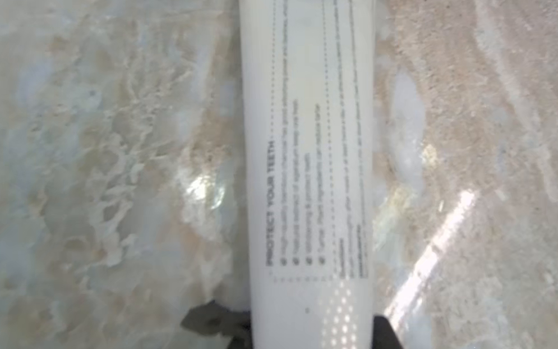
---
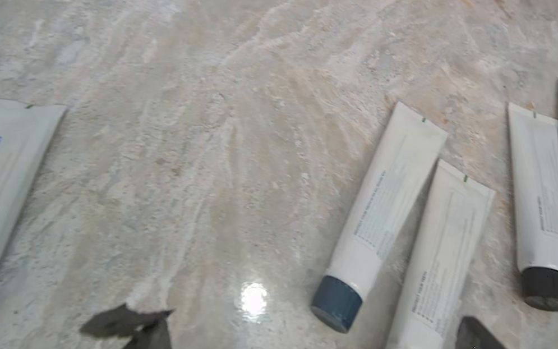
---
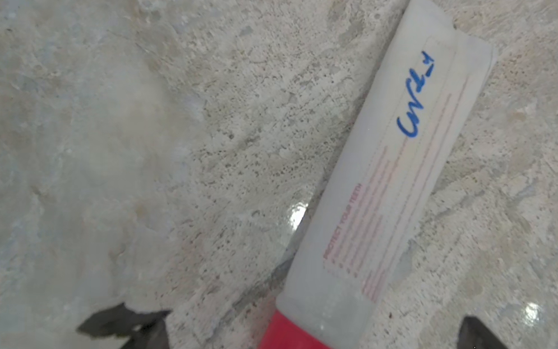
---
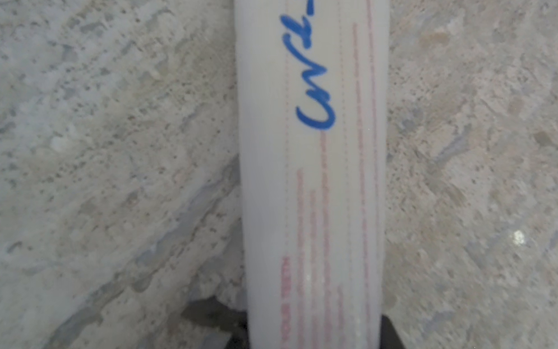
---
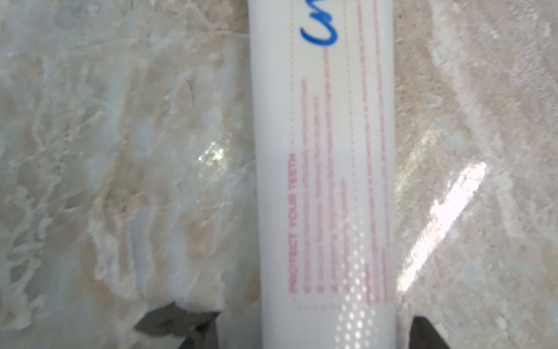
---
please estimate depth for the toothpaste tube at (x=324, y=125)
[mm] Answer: approx. 95 mm
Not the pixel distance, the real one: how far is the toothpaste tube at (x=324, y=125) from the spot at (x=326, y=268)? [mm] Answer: approx. 32 mm
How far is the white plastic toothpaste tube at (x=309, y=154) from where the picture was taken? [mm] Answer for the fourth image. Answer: approx. 86 mm
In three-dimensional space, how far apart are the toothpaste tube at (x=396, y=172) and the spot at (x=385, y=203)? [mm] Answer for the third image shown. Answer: approx. 12 mm
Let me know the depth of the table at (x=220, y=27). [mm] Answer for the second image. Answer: approx. 309 mm
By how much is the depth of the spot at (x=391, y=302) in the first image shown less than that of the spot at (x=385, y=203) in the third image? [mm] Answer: 21 mm
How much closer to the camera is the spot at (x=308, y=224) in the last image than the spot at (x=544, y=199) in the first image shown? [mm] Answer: 24 mm
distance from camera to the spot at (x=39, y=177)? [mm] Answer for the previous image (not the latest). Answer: approx. 99 mm
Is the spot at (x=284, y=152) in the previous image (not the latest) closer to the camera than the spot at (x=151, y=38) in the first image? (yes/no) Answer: yes
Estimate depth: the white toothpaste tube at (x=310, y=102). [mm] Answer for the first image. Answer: approx. 105 mm
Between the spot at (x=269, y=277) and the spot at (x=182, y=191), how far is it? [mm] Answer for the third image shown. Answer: approx. 44 mm
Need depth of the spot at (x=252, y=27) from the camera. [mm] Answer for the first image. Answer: approx. 111 mm
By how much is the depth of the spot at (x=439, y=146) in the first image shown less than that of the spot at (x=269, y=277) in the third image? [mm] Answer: 33 mm
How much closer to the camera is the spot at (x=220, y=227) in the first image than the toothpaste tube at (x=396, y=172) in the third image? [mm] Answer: 26 mm
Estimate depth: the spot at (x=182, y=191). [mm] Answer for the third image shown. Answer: approx. 149 mm
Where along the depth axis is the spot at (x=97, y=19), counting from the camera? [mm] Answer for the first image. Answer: approx. 114 mm
